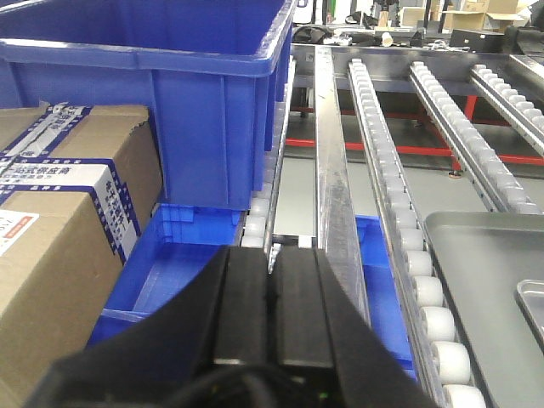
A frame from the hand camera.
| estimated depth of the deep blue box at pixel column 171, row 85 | 37.8 cm |
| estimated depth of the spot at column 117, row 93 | 39.1 cm |
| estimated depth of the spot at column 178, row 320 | 8.0 cm |
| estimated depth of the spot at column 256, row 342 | 8.0 cm |
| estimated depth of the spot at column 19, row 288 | 22.3 cm |
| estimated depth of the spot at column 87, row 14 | 64.8 cm |
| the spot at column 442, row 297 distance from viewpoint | 36.3 cm |
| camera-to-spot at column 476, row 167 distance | 58.9 cm |
